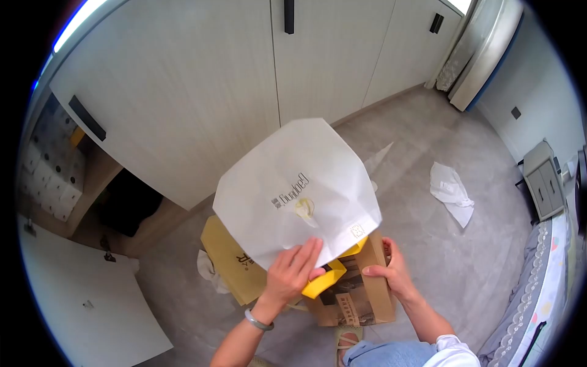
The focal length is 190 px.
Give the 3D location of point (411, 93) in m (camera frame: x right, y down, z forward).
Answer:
(0.692, -0.638, 0.940)

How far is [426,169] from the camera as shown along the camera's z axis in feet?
2.39

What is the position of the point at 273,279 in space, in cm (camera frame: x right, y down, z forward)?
(-5.3, 14.9, 30.0)

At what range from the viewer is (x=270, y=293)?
0.30 metres

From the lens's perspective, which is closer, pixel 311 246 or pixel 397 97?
pixel 311 246

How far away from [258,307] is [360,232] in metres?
0.23

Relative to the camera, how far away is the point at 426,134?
80.9 centimetres

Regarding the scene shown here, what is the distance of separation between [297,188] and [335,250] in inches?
5.72

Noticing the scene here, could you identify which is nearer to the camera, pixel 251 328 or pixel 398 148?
pixel 251 328

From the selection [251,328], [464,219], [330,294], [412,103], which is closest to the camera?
[251,328]

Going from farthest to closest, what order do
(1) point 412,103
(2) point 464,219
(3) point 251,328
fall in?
(1) point 412,103, (2) point 464,219, (3) point 251,328

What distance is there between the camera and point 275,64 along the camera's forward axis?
341mm

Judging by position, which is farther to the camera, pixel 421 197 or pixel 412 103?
pixel 412 103

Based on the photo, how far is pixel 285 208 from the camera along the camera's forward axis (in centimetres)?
36.4

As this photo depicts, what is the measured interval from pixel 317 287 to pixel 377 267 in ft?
0.41

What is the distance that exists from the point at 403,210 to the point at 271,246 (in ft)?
1.78

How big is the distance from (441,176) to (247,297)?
0.93 metres

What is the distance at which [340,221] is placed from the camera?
305 mm

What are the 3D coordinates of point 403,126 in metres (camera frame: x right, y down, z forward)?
(0.509, -0.339, 0.820)

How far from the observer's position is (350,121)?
828 millimetres

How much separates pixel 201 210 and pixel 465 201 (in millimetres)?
1177

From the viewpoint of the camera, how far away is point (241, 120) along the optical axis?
421 mm

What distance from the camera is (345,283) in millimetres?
367
